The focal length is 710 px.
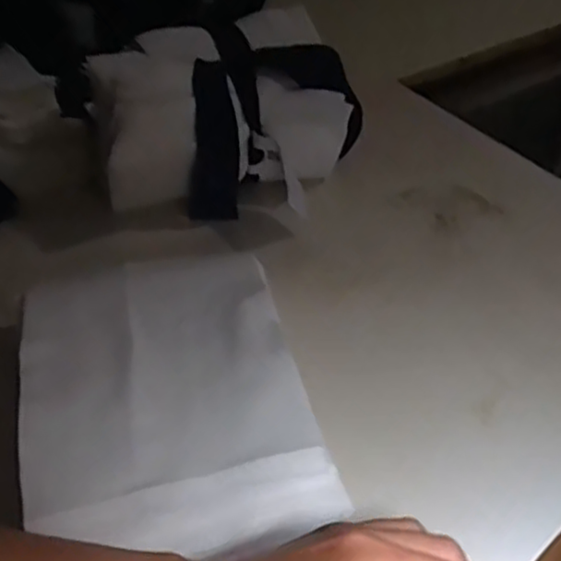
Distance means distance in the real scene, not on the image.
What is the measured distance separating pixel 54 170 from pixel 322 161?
226 mm

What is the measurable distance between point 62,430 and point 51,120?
32.2cm

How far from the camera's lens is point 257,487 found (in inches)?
13.96

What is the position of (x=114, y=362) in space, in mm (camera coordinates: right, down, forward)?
(-96, 47, 408)

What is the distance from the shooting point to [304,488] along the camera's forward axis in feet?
1.187

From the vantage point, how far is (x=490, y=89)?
3.261 ft

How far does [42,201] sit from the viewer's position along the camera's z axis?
596 mm

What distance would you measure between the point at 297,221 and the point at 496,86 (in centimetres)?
55.6

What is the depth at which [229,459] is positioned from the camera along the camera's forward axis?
356mm

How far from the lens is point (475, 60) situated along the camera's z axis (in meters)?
0.903

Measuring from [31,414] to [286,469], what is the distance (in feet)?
0.458

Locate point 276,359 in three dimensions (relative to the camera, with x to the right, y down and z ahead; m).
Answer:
(-0.002, 0.045, 0.406)

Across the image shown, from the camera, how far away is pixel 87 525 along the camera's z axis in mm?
333

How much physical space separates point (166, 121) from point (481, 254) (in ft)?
0.857

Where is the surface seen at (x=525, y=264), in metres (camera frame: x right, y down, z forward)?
(0.186, -0.012, 0.539)

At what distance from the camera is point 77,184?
0.608 meters

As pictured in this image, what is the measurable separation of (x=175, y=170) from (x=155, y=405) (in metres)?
0.233

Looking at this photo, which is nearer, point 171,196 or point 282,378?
point 282,378

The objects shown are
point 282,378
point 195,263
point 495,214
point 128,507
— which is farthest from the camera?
point 495,214

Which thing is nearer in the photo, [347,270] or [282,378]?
[282,378]

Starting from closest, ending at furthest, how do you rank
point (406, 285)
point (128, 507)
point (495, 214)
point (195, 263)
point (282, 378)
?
point (128, 507) → point (282, 378) → point (195, 263) → point (406, 285) → point (495, 214)

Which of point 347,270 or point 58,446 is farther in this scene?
point 347,270

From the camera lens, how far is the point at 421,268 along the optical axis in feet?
1.785
